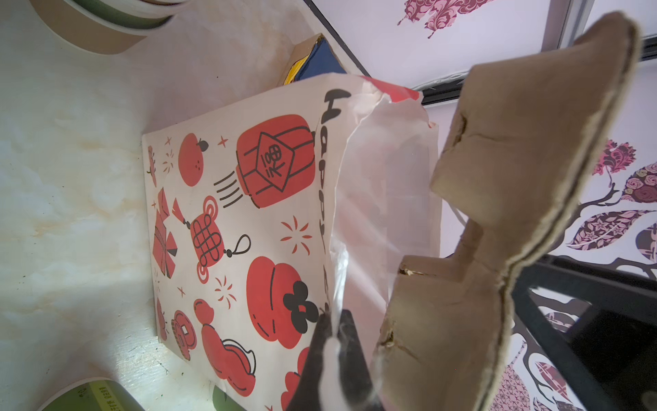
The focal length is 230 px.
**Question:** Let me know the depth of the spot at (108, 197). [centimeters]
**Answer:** 22.0 centimeters

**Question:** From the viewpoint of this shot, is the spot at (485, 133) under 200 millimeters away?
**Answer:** Yes

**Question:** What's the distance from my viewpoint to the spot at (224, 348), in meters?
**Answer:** 0.160 meters

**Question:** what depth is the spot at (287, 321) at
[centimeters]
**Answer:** 12.4 centimeters

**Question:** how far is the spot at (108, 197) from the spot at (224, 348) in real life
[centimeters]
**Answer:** 18.1 centimeters

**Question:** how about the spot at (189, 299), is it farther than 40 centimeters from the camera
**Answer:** No

